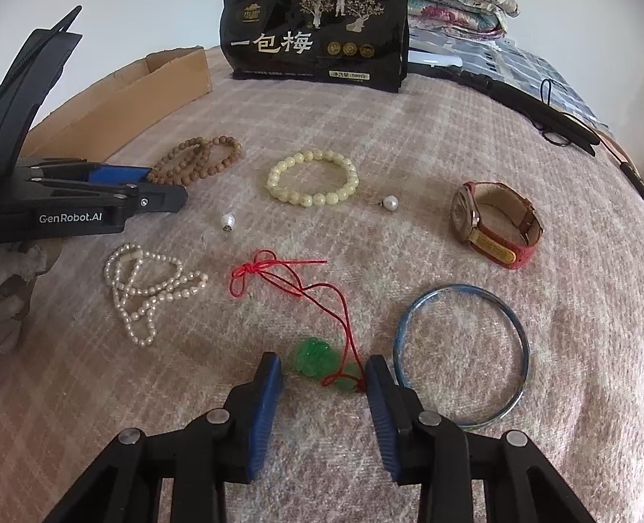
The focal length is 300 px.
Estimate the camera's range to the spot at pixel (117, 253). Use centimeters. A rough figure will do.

16 cm.

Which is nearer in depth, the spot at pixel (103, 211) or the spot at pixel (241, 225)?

The spot at pixel (103, 211).

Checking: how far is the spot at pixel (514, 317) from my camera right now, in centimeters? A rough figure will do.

13 cm.

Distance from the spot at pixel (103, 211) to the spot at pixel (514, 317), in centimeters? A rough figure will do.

21 cm.

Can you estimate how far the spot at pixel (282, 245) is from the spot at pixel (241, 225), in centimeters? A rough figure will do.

3 cm.

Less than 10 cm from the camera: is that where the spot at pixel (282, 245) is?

No.

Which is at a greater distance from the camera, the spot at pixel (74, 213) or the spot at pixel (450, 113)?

The spot at pixel (450, 113).

